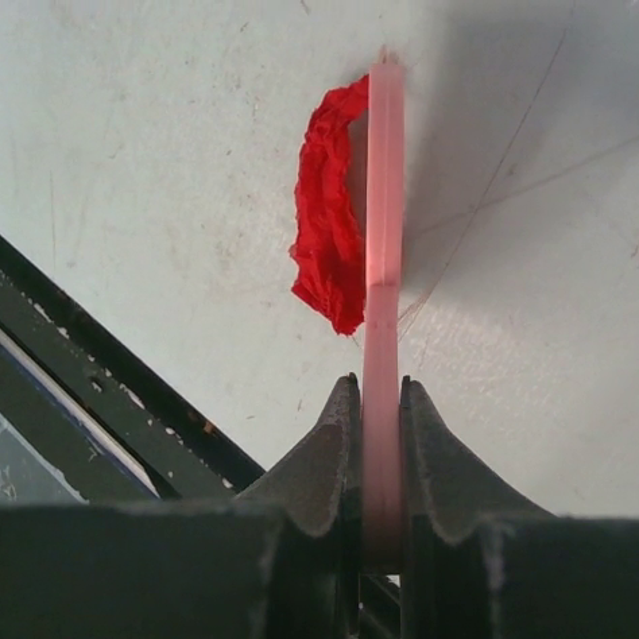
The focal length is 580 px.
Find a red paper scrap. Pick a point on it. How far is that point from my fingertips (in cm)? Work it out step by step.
Where the fingertips would meet: pixel (384, 389), depth ≈ 14.9 cm
Red paper scrap: pixel (328, 250), depth ≈ 27.8 cm
Ahead = object depth − fingertip depth = 27.8 − 14.9 = 12.9 cm
Right of the fingertips ≈ -2.8 cm
Down from the fingertips ≈ -5.2 cm
Straight-line distance = √(ahead² + right² + down²) = √(12.9² + (-2.8)² + (-5.2)²) = 14.2 cm
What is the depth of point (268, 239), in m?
0.316
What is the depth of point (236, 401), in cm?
35.8
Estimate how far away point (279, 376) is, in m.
0.338
